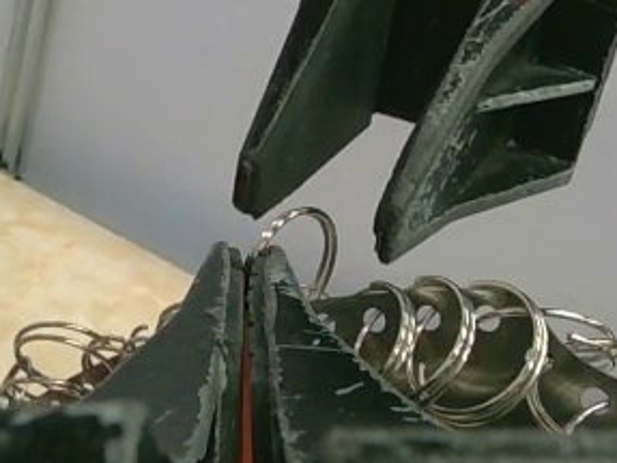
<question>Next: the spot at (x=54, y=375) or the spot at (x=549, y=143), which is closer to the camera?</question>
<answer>the spot at (x=549, y=143)</answer>
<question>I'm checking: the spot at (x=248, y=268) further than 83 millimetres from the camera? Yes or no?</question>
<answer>yes</answer>
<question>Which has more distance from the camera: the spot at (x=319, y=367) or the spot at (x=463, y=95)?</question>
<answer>the spot at (x=463, y=95)</answer>
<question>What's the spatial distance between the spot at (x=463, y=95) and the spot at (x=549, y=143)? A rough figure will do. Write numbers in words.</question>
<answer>fifty-four millimetres</answer>
